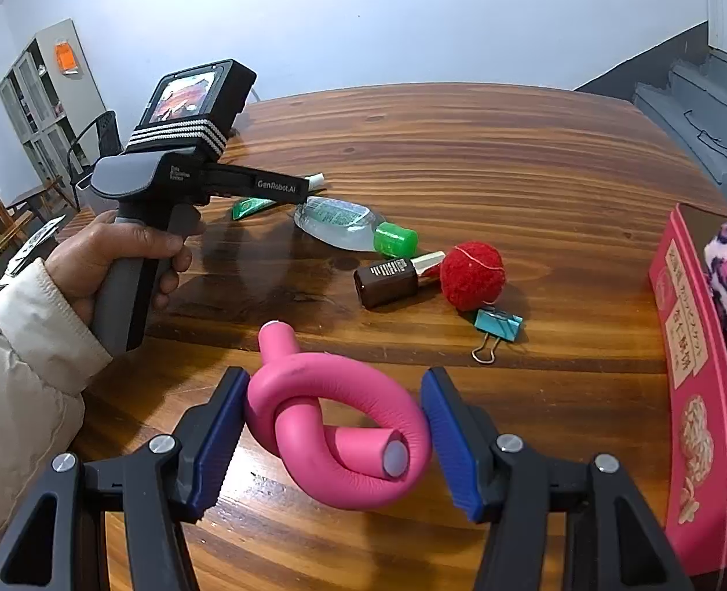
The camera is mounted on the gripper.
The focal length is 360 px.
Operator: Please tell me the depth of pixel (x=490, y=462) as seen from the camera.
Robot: It's roughly 7.4 centimetres from the lens.
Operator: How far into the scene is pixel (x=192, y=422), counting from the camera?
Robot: 8.4 centimetres.
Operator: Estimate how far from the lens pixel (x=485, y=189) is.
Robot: Maybe 29.8 centimetres.
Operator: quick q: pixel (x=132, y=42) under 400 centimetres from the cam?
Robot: Yes.
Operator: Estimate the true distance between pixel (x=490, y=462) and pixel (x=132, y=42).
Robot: Just about 300.0 centimetres.
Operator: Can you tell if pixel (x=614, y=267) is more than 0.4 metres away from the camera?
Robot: No.
